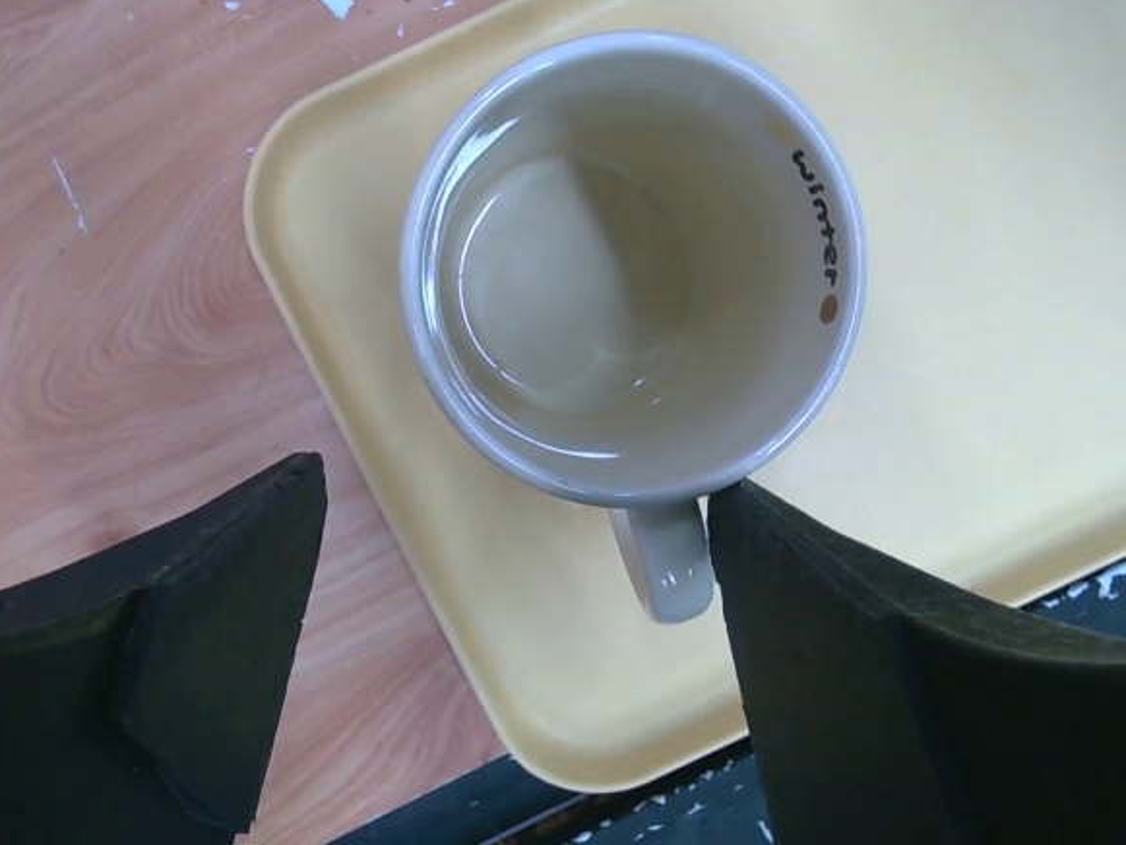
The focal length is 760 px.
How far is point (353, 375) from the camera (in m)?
0.222
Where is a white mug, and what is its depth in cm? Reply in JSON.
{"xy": [632, 239], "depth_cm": 20.5}
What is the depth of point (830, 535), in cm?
10.5
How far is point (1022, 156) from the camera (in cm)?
22.2
